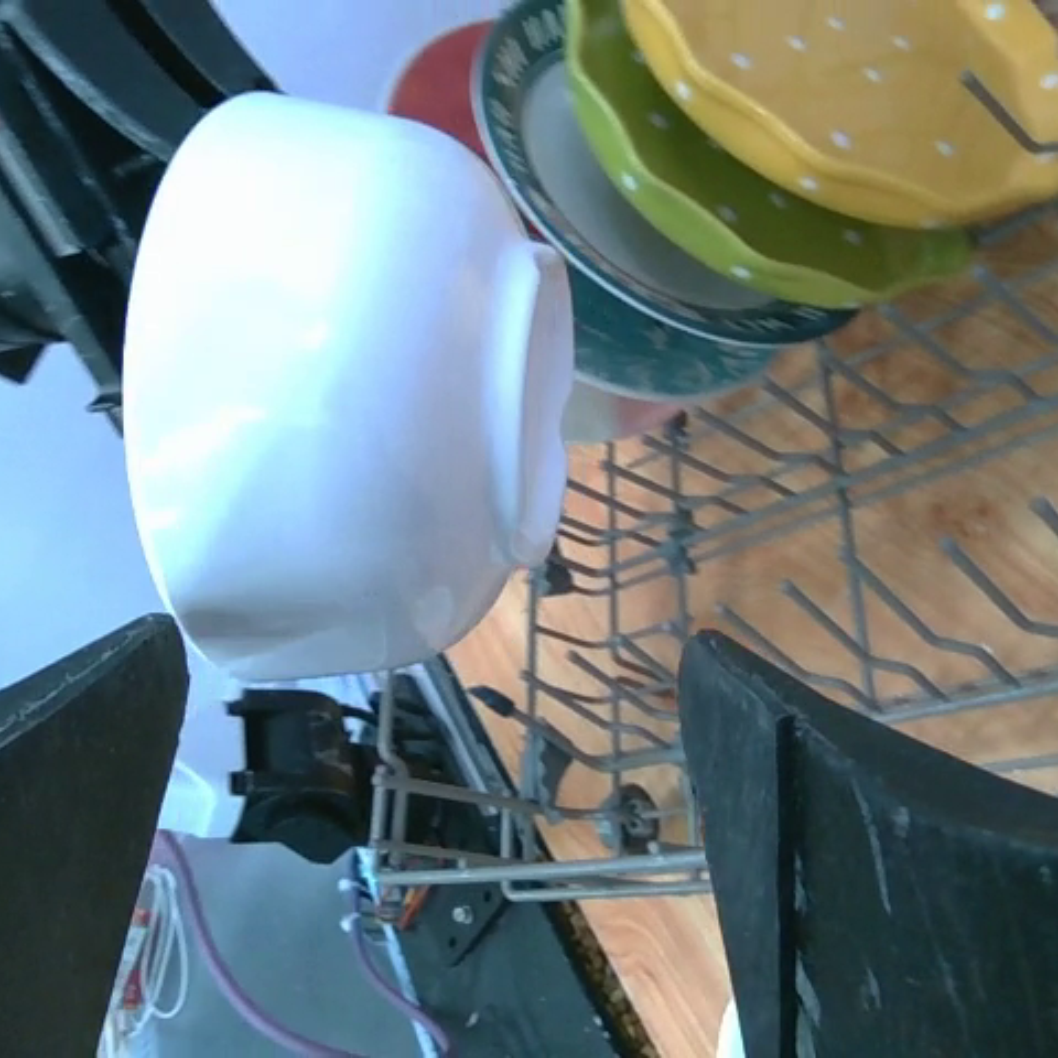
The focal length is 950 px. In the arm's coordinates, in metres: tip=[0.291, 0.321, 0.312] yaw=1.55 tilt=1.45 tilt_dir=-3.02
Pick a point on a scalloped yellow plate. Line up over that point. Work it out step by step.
Scalloped yellow plate: pixel (816, 82)
Going straight down, the gripper lands at: (428, 637)
Gap right in the image ≈ 0.022 m
Gap up in the image ≈ 0.251 m
Image right, in the arm's axes = (cos(yaw), sin(yaw)) = (cos(1.55), sin(1.55)) = (0.021, 1.000)
Image up, in the arm's axes = (-sin(yaw), cos(yaw)) = (-1.000, 0.021)
Move = gap right * image right + gap up * image up = 0.022 * (0.021, 1.000) + 0.251 * (-1.000, 0.021) = (-0.251, 0.027) m
New position = tip + move = (0.291, 0.321) + (-0.251, 0.027) = (0.040, 0.348) m
Distance to move = sqrt((-0.251)^2 + 0.027^2) = 0.252 m
Lined up to begin with (within 0.02 m)? 0.252 >= 0.02, so no
